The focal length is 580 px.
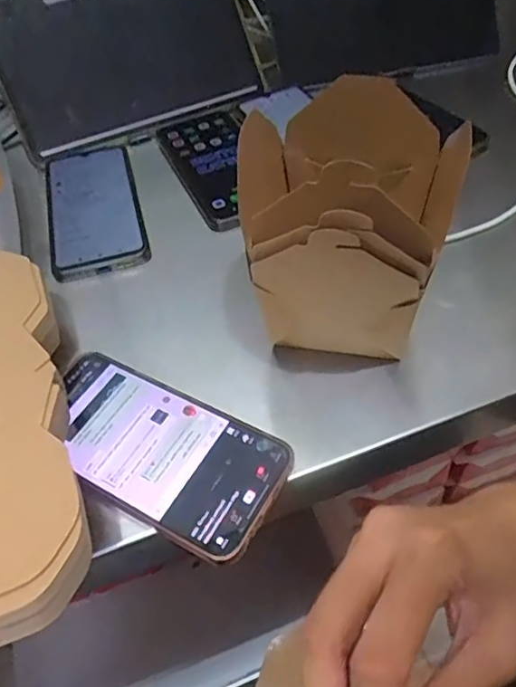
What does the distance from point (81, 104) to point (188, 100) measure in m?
0.110

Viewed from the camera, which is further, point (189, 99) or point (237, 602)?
point (237, 602)

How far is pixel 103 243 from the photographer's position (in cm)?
48.5

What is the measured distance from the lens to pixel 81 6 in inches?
22.82

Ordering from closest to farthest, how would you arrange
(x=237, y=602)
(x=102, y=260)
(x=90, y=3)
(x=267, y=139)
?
(x=267, y=139)
(x=102, y=260)
(x=90, y=3)
(x=237, y=602)

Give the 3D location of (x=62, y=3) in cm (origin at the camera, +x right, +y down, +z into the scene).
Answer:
(-19.2, -33.4, 57.0)

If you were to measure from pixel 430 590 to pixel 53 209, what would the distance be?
0.444 m

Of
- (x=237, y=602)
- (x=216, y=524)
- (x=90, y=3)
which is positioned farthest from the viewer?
(x=237, y=602)

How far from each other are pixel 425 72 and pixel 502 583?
582 mm

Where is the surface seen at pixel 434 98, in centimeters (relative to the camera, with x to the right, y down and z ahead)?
(20.5, -28.5, 66.6)

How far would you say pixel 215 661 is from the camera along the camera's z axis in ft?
2.866

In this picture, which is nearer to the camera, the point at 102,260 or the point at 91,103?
the point at 102,260

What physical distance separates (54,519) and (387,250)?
20.7 cm

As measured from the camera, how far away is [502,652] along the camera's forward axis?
0.719ft

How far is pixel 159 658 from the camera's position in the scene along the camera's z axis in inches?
34.38

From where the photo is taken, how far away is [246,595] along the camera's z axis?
34.57 inches

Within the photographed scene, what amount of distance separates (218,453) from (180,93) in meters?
0.437

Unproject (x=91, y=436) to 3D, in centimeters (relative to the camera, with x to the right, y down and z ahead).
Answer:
(-10.0, 5.6, 35.6)

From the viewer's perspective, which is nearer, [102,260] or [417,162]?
[417,162]

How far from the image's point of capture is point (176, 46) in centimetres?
61.8

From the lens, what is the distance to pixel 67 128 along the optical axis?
0.586 metres

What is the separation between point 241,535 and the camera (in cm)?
30.9

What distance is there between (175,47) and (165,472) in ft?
1.578
